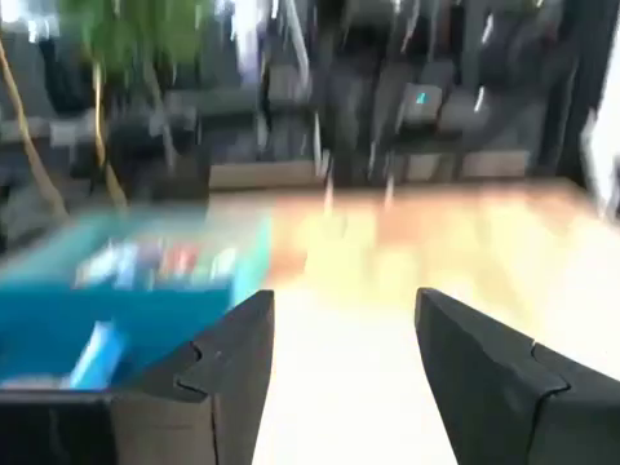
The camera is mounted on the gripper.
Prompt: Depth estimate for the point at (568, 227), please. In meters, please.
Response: About 0.582 meters from the camera.

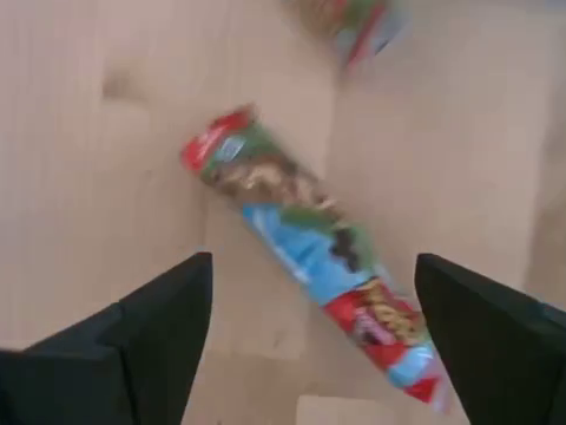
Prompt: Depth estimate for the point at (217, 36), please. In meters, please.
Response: About 0.159 meters from the camera.

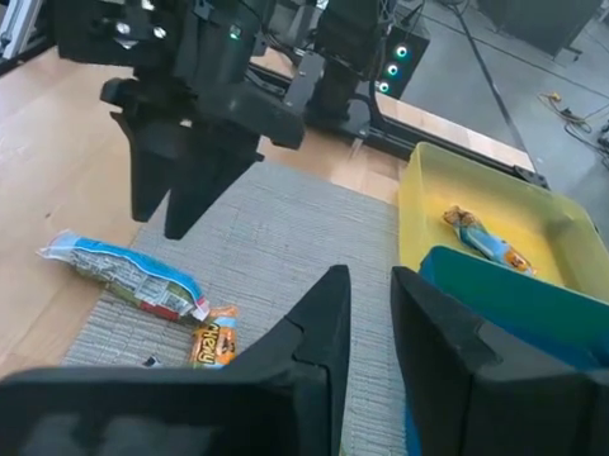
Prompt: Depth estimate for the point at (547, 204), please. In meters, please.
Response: About 0.550 meters from the camera.

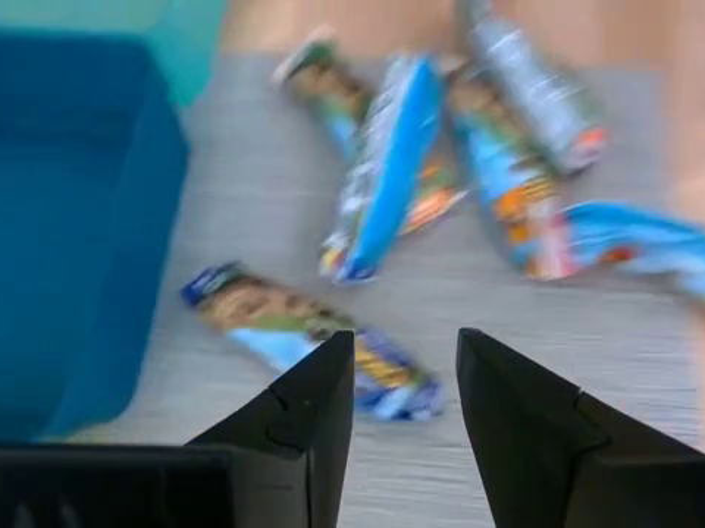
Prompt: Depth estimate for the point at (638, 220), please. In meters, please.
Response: About 0.215 meters from the camera.

